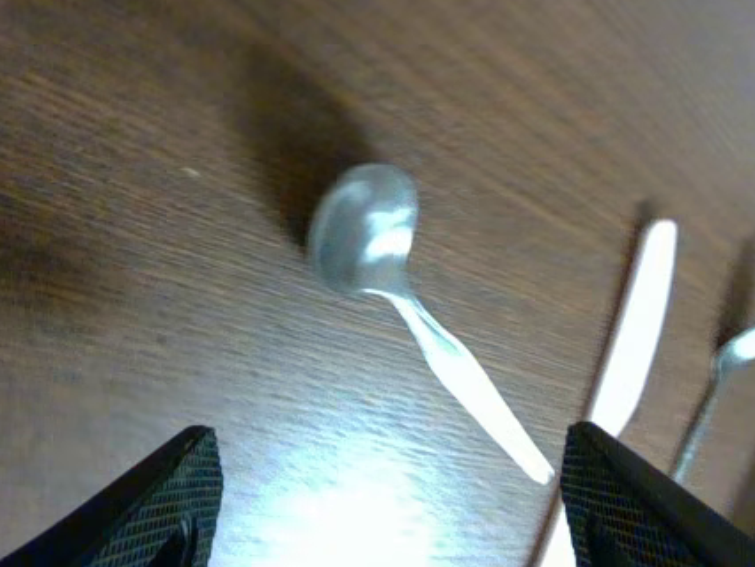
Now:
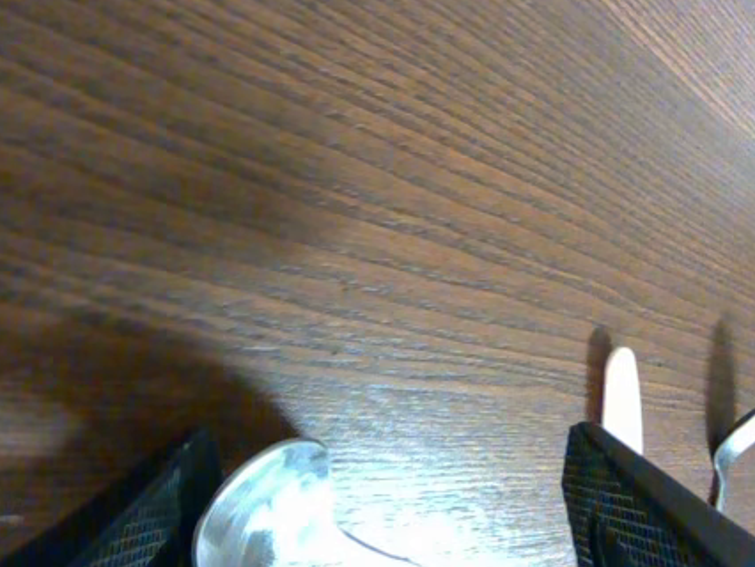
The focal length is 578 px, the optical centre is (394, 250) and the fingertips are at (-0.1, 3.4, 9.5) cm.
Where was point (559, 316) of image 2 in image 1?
[620, 172]
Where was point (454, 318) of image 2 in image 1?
[537, 139]
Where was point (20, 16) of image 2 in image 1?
out of view
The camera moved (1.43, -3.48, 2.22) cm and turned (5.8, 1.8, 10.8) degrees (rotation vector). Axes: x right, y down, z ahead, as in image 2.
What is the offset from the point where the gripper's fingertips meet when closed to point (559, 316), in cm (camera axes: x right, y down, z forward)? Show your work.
In image 1: (620, 172)
Lens distortion: small
Corrected for the turn = (620, 172) rotated by (-5.8, -1.8, -10.8) degrees = (584, 193)
Disparity in y = 193 - 316 = -123 px
Pixels from centre = 193 - 250 = -57 px
Depth = (focal length * move down - pixels from centre * move ahead) / disparity = (578 * (-3.48) - (-57) * 2.22) / (-123) = (-2011.44 - (-126.54)) / (-123) = -1884.9 / (-123) = 15.3 cm
Right of the camera = (x - centre x) * depth / focal length = (559 - 394) * 15.3 / 578 = 4.4 cm
Down from the camera = (y - centre y) * depth / focal length = (316 - 250) * 15.3 / 578 = 1.7 cm
Offset = (right, down, depth) - fingertips = (4.4, 1.7, 15.3) - (-0.1, 3.4, 9.5) = (4.5, -1.7, 5.8) cm
Would closing now pinch that exact spot? no
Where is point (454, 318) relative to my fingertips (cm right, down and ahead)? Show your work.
In image 1: (537, 139)
Lens distortion: small
Corrected for the turn = (537, 139) rotated by (-5.8, -1.8, -10.8) degrees = (499, 176)
Disparity in y = 176 - 318 = -142 px
Pixels from centre = 176 - 250 = -74 px
Depth = (focal length * move down - pixels from centre * move ahead) / disparity = (578 * (-3.48) - (-74) * 2.22) / (-142) = (-2011.44 - (-164.28)) / (-142) = -1847.16 / (-142) = 13.0 cm
Right of the camera = (x - centre x) * depth / focal length = (454 - 394) * 13.0 / 578 = 1.3 cm
Down from the camera = (y - centre y) * depth / focal length = (318 - 250) * 13.0 / 578 = 1.5 cm
Offset = (right, down, depth) - fingertips = (1.3, 1.5, 13.0) - (-0.1, 3.4, 9.5) = (1.4, -1.9, 3.5) cm
Would closing now pinch that exact spot? no
